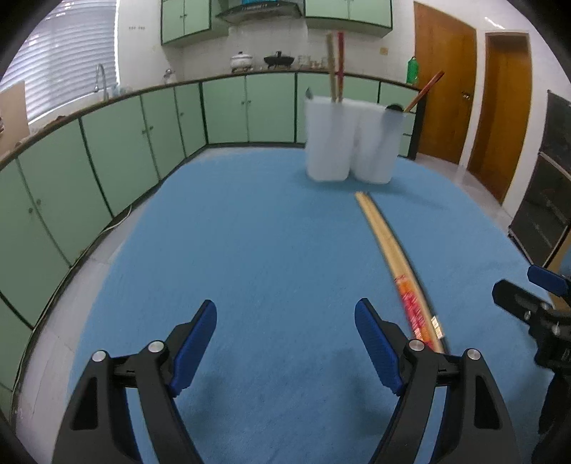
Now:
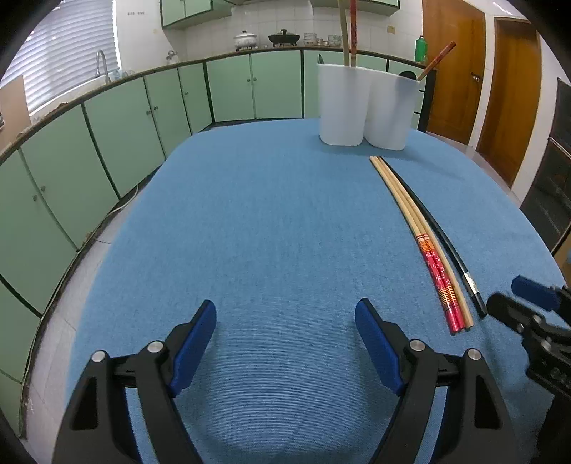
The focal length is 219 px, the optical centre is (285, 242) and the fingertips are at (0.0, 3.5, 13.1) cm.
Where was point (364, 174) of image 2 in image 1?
[348, 212]
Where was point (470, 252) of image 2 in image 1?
[448, 289]
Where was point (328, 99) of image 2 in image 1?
[315, 136]
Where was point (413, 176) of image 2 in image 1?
[397, 210]
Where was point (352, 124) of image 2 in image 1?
[338, 160]
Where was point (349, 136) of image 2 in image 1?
[335, 171]
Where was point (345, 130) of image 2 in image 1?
[330, 166]
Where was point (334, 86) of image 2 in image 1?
[321, 123]
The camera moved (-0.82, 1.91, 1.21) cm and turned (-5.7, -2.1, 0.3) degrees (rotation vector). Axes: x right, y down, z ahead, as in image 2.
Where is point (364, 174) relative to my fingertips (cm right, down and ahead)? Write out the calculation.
In image 1: (348, 212)
Lens distortion: too large to triangulate
Estimated depth ≈ 24.1 cm
Right of the camera ≈ 9.5 cm
Down from the camera ≈ -8.1 cm
From the fingertips = (right, down, depth) - fingertips = (9.5, -8.1, 24.1) - (0.0, 3.5, 13.1) = (9.5, -11.6, 11.0) cm
Between the fingers? no
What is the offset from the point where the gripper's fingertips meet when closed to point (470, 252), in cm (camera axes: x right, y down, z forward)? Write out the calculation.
In image 1: (448, 289)
Lens distortion: too large to triangulate
Estimated depth ≈ 15.6 cm
Right of the camera ≈ 18.0 cm
Down from the camera ≈ 1.0 cm
From the fingertips = (right, down, depth) - fingertips = (18.0, 1.0, 15.6) - (0.0, 3.5, 13.1) = (18.0, -2.5, 2.5) cm
Between the fingers? no
